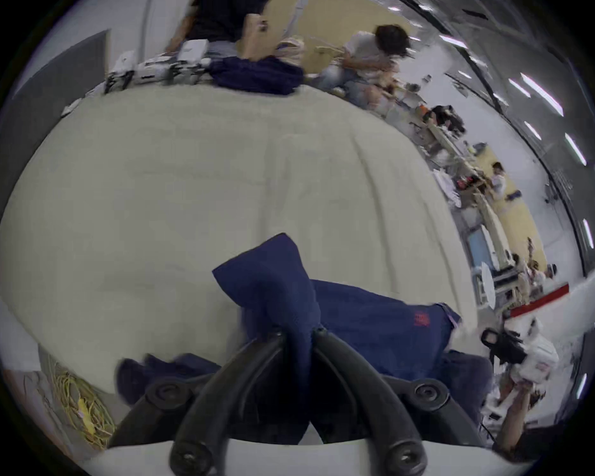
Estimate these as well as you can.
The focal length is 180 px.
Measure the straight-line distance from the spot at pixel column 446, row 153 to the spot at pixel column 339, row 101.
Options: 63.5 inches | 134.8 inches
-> 134.8 inches
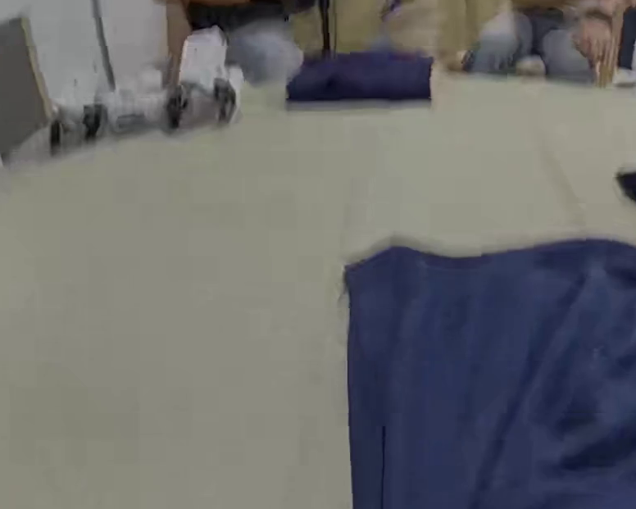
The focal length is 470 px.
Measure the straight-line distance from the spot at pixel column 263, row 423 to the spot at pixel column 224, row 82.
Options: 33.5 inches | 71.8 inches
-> 33.5 inches
